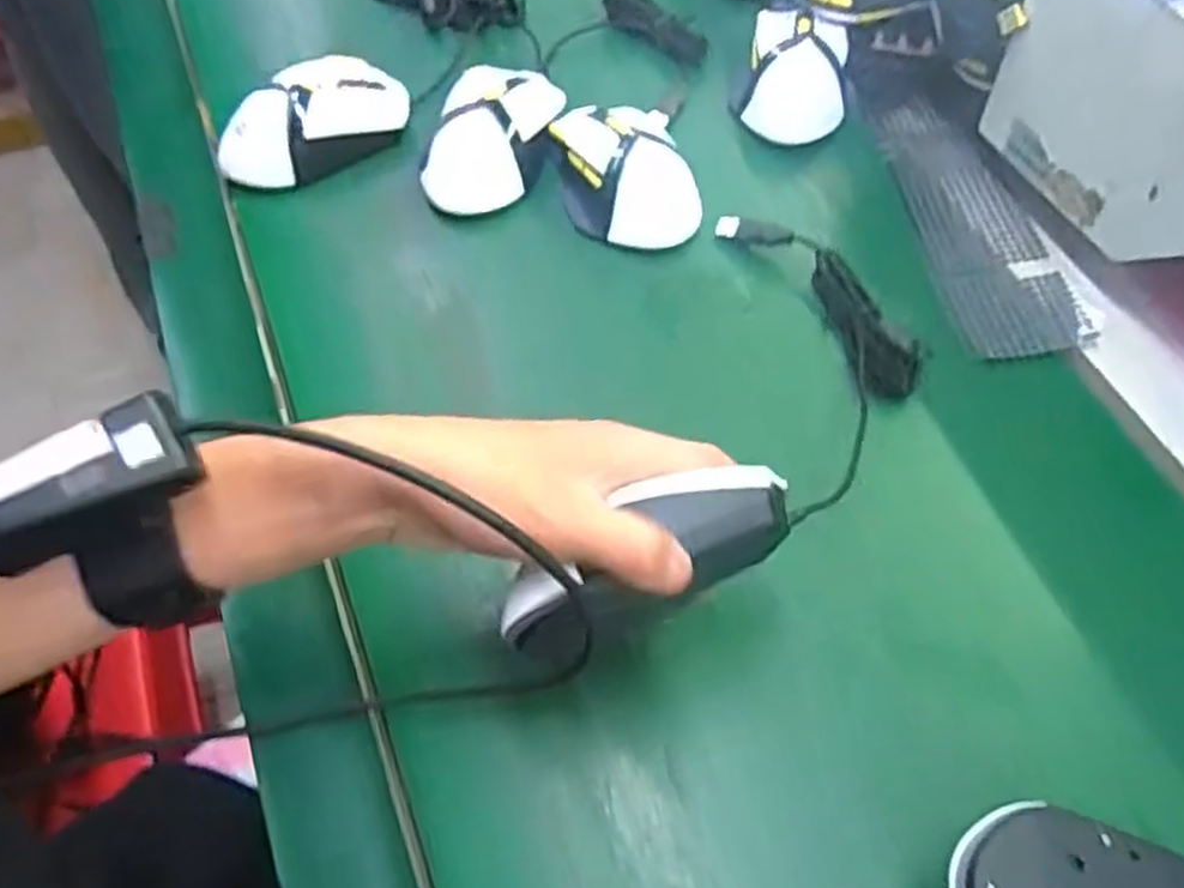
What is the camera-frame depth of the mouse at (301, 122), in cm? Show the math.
Edges: (221, 174), (402, 83)
Physical span parallel to the image plane ≈ 13.0 cm
Span in the image = √((402 − 221)² + (174 − 83)²) = 203 px
Focal length ≈ 930 px
Distance from the camera = focal length × physical span / span in the image = 930 × 13.0 / 203 = 59.6 cm
